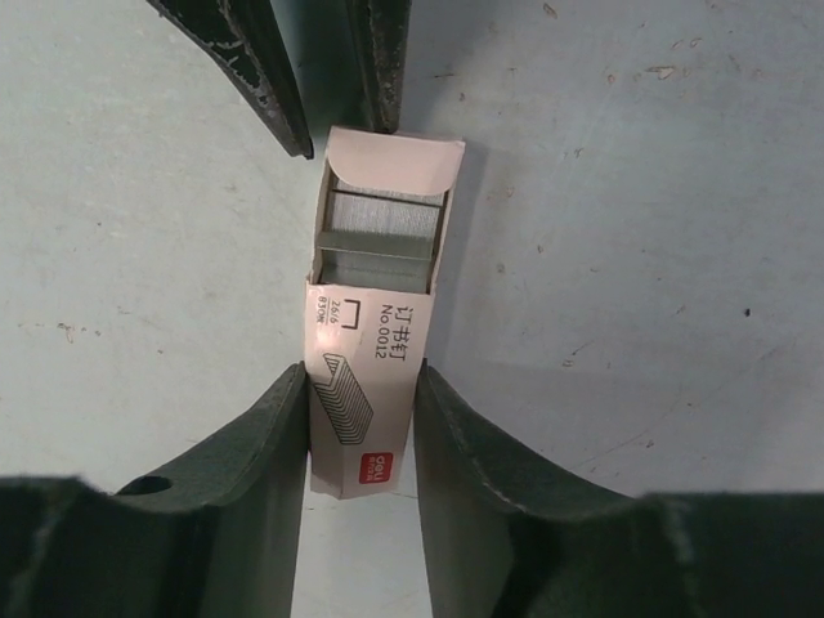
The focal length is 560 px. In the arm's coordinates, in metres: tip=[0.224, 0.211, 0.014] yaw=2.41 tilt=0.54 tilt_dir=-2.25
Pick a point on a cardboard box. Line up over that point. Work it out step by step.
Cardboard box: at (390, 173)
Going straight down, the gripper lands at: (360, 372)
Offset right in the picture ≈ 0.006 m
Offset up in the picture ≈ 0.054 m
Picture right, in the arm's axes = (cos(yaw), sin(yaw)) = (cos(2.41), sin(2.41)) = (-0.744, 0.668)
Picture up, in the arm's axes = (-sin(yaw), cos(yaw)) = (-0.668, -0.744)
Move = offset right × picture right + offset up × picture up = 0.006 × (-0.744, 0.668) + 0.054 × (-0.668, -0.744) = (-0.041, -0.036) m
New position = tip + move = (0.224, 0.211) + (-0.041, -0.036) = (0.183, 0.175) m
Distance to move = √((-0.041)² + (-0.036)²) = 0.055 m
Lined up already (within 0.02 m)? 0.055 ≥ 0.02, so no
